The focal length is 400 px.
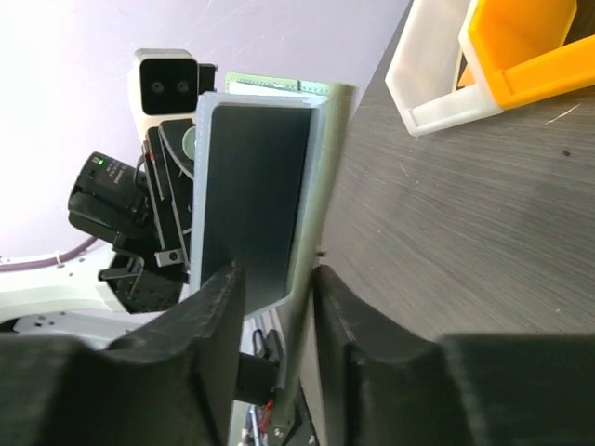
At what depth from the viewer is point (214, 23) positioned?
678 millimetres

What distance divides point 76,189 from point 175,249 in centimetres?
12.7

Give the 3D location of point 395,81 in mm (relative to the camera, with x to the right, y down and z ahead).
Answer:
(99, -144, 411)

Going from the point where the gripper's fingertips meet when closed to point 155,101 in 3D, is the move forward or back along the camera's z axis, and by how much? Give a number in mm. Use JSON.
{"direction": "forward", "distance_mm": 134}

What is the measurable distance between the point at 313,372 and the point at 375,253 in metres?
0.163

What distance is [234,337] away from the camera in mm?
107

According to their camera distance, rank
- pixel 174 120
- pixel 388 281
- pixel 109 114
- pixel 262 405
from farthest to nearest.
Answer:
pixel 109 114 → pixel 262 405 → pixel 388 281 → pixel 174 120

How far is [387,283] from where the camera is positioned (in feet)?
1.379

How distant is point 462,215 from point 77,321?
0.455 meters

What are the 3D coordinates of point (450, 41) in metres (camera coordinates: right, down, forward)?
(0.160, -0.191, 0.424)

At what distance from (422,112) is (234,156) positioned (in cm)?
31.6

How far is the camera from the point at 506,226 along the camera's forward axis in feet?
1.004

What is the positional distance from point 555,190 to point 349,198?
1.057 ft

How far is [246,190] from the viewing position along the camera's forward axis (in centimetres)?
13.5

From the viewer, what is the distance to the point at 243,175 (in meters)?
0.132

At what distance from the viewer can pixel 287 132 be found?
0.436ft

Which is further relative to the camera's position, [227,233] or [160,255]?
[160,255]

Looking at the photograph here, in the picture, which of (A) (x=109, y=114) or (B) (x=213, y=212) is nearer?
(B) (x=213, y=212)

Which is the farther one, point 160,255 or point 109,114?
point 109,114

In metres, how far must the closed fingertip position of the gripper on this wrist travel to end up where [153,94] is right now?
0.194

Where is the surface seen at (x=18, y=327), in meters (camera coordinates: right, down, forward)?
(-0.325, 0.122, 0.453)

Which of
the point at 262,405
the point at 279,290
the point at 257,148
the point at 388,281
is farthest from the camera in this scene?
the point at 262,405

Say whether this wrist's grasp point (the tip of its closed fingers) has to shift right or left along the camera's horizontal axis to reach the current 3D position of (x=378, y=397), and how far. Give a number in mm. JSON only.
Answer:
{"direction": "right", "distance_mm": 18}

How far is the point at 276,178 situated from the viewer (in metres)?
0.138

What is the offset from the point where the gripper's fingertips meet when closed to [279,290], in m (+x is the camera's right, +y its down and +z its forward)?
(0.000, 0.009, 0.006)

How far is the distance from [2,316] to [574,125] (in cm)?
55.3

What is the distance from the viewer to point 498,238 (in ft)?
1.011
